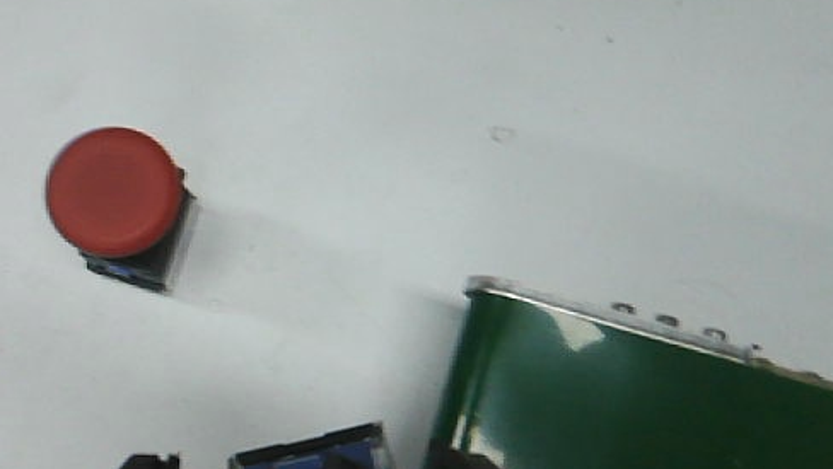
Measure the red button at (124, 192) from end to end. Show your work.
Actual size ~ 3.8 cm
Endpoints: (46, 192), (181, 192)
Size in pixels = 181 - 46 = 135 px
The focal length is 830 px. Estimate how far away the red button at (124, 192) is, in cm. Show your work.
Depth = focal length * actual size / size in pixels = 830 * 3.8 / 135 = 23.4 cm
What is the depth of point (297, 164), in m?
0.319
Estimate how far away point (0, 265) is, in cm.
31.3
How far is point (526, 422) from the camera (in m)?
0.241
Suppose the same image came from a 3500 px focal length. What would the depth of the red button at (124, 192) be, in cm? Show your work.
Depth = focal length * actual size / size in pixels = 3500 * 3.8 / 135 = 98.5 cm
